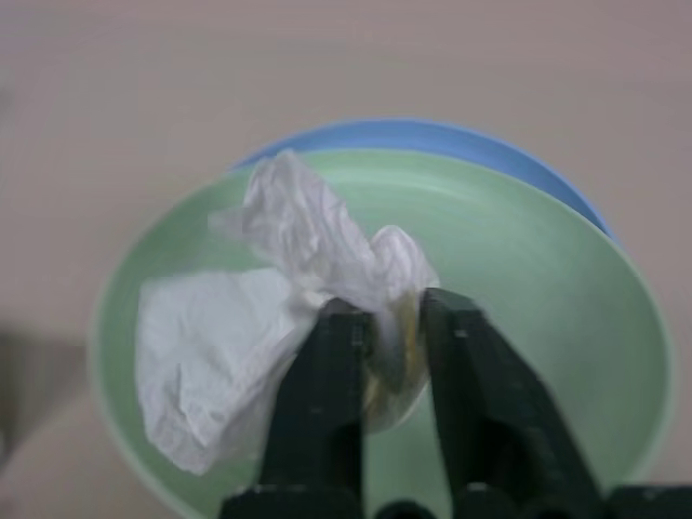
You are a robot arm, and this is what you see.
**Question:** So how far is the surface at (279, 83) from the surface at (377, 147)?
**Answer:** 125 mm

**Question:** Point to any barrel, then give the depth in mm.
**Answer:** No barrel in view

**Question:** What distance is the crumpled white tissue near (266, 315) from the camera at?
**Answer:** 103 mm

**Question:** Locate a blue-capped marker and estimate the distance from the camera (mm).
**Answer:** Blue-capped marker not visible

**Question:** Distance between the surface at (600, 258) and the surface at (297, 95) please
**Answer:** 235 mm

